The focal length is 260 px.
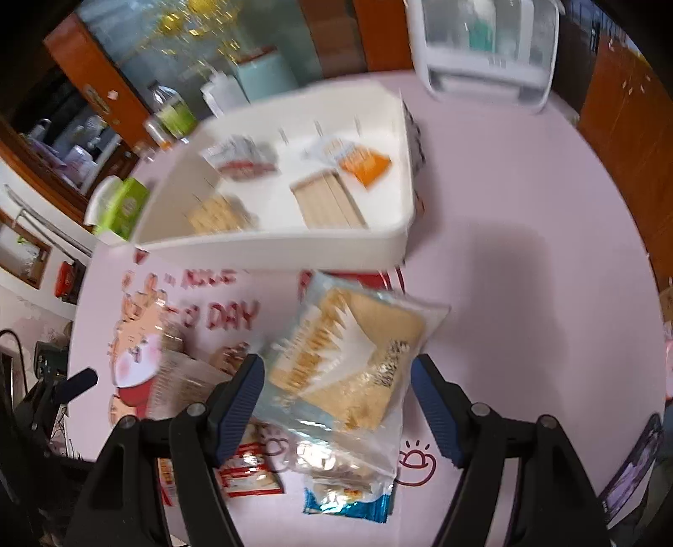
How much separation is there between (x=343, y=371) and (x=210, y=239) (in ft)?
0.519

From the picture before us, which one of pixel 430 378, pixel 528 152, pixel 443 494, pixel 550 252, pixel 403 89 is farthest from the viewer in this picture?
pixel 403 89

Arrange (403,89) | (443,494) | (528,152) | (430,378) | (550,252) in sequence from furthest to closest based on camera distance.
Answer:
(403,89) → (528,152) → (550,252) → (443,494) → (430,378)

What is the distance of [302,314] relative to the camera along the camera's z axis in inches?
8.58

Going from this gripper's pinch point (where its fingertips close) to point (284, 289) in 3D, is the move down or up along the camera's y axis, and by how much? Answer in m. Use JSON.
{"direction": "up", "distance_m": 0.037}

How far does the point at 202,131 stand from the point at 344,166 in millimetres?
253

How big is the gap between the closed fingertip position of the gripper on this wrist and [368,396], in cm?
5.2

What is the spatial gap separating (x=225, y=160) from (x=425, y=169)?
0.864ft

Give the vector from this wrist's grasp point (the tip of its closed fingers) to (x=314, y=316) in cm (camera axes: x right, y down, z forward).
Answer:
(-2.0, -1.5, 8.4)

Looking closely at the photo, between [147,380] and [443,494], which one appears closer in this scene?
[443,494]

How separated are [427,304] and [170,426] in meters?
0.221

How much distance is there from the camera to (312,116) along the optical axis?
310 mm

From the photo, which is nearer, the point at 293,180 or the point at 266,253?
the point at 266,253

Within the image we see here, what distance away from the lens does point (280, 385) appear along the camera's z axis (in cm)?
18.4

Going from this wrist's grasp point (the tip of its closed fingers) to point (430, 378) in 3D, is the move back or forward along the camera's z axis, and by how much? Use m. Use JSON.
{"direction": "back", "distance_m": 0.039}

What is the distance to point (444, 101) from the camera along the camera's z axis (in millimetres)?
340

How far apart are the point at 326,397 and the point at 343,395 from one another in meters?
0.013

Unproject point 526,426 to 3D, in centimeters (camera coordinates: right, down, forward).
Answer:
(6.5, 4.7, 6.1)

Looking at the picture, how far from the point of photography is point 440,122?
31.9 centimetres

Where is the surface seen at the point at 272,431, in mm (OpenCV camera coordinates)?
(-63, 137, 217)

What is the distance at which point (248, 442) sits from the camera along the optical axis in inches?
8.00

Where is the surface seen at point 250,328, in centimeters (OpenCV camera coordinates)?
(-9.3, 4.1, 26.2)

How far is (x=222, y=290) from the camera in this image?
288 millimetres

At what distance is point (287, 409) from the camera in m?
0.179

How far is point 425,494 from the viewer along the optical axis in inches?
6.53

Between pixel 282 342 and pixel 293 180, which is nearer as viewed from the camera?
pixel 282 342

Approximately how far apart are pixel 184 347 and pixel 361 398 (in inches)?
9.14
